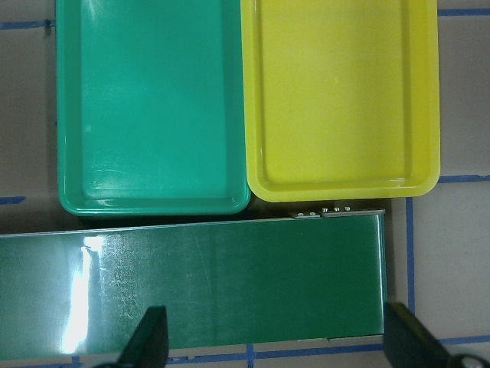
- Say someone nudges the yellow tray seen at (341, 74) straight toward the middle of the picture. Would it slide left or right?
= left
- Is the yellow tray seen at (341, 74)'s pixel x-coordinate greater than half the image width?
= yes
